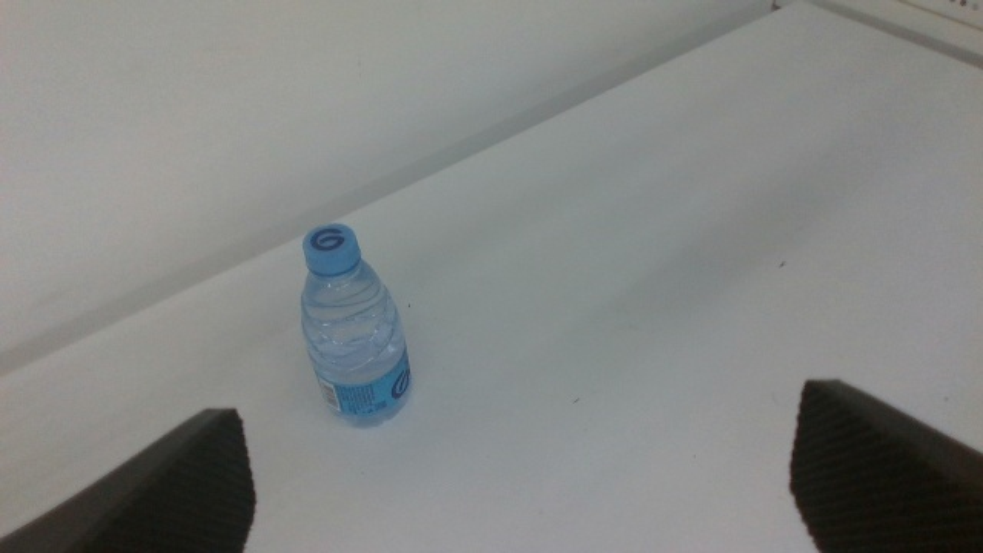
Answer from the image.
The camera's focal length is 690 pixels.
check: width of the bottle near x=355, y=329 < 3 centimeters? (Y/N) N
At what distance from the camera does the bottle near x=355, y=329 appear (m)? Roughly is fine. around 0.43 meters
